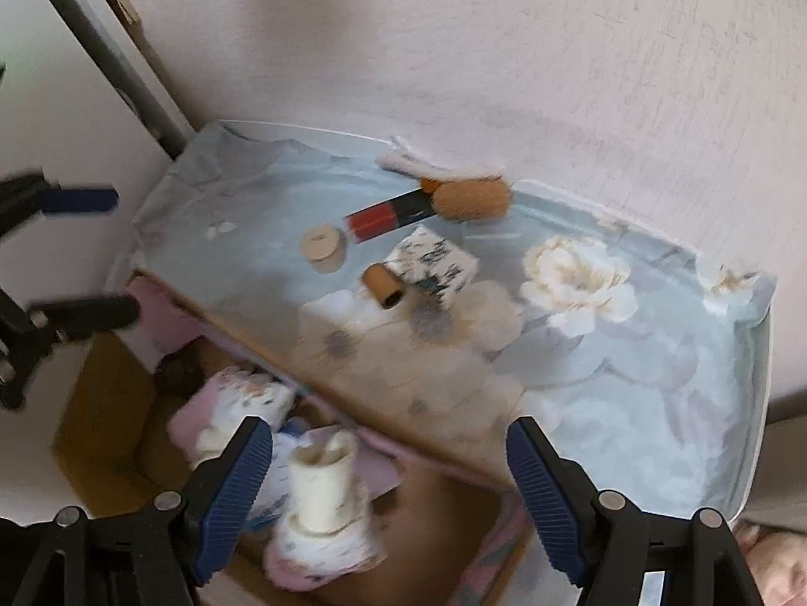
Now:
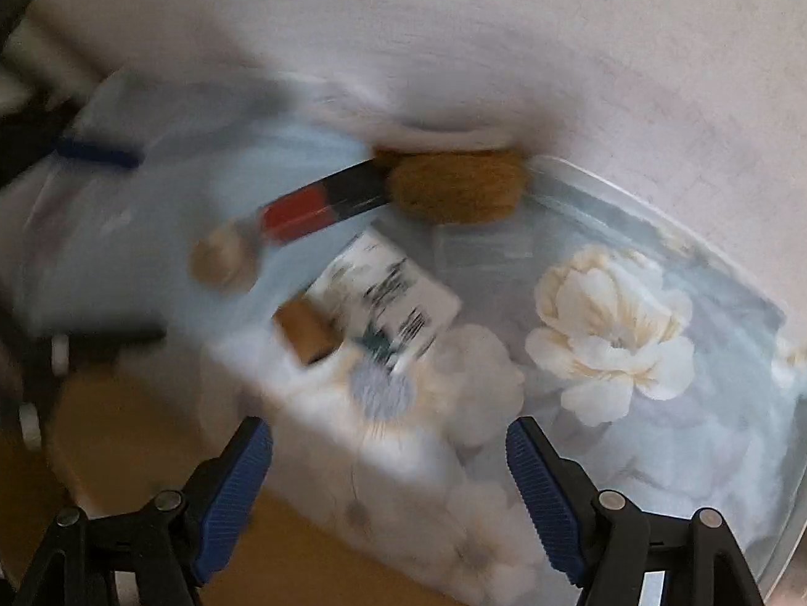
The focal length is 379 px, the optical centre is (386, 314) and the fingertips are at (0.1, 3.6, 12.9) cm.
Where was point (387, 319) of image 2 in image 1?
[436, 270]
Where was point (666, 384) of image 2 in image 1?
[620, 311]
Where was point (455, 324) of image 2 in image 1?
[476, 280]
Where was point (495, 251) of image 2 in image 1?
[497, 236]
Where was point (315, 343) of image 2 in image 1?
[390, 289]
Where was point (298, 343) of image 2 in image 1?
[378, 291]
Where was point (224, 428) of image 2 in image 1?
[315, 361]
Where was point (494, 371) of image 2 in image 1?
[502, 306]
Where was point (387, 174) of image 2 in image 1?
[431, 196]
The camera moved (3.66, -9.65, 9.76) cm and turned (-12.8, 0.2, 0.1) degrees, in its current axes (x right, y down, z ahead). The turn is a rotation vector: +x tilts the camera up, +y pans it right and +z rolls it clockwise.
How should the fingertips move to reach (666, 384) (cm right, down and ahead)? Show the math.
Match in image 1: (620, 311)
Lens distortion: too large to triangulate
Depth ≈ 15.4 cm
Right of the camera ≈ 14.5 cm
Down from the camera ≈ 3.6 cm
Offset = (right, down, depth) - fingertips = (14.5, 3.6, 15.4) - (0.1, 3.6, 12.9) = (14.4, 0.0, 2.5) cm
Is that point where the fingertips would close? no
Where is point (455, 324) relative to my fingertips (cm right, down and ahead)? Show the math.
Match in image 1: (476, 280)
Lens distortion: small
Without the rotation = (476, 280) rotated by (12.8, -0.2, -0.1) degrees = (479, 191)
Parallax in y = 191 - 324 = -133 px
Pixels from centre = 191 - 314 = -123 px
Depth = (focal length * move down - pixels from centre * move ahead) / parallax = (379 * (-9.65) - (-123) * 9.76) / (-133) = (-3657.35 - (-1200.48)) / (-133) = -2456.87 / (-133) = 18.5 cm
Right of the camera = (x - centre x) * depth / focal length = (455 - 386) * 18.5 / 379 = 3.4 cm
Down from the camera = (y - centre y) * depth / focal length = (324 - 314) * 18.5 / 379 = 0.5 cm
Offset = (right, down, depth) - fingertips = (3.4, 0.5, 18.5) - (0.1, 3.6, 12.9) = (3.3, -3.1, 5.6) cm
Is that point where the fingertips would close? no
